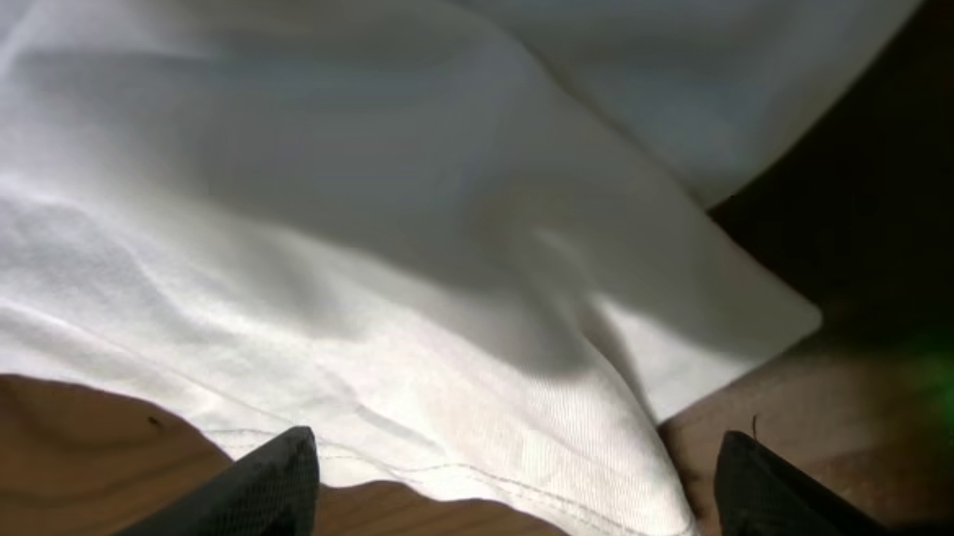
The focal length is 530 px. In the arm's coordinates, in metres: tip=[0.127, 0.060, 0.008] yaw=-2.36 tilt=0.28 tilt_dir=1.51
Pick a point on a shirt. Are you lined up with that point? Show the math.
Shirt: at (491, 315)
Where the gripper would land: (533, 405)
Offset right in the image ≈ -0.009 m
Offset up in the image ≈ 0.020 m
Image right, in the arm's axes = (cos(yaw), sin(yaw)) = (cos(-2.36), sin(-2.36)) = (-0.710, -0.704)
Image up, in the arm's axes = (-sin(yaw), cos(yaw)) = (0.704, -0.710)
Move = offset right * image right + offset up * image up = -0.009 * (-0.710, -0.704) + 0.020 * (0.704, -0.710) = (0.020, -0.008) m
Target = tip + move = (0.127, 0.060) + (0.020, -0.008) = (0.147, 0.052) m
Length of the move = sqrt(0.020^2 + (-0.008)^2) = 0.022 m
Lined up (within 0.02 m)? 0.022 >= 0.02, so no
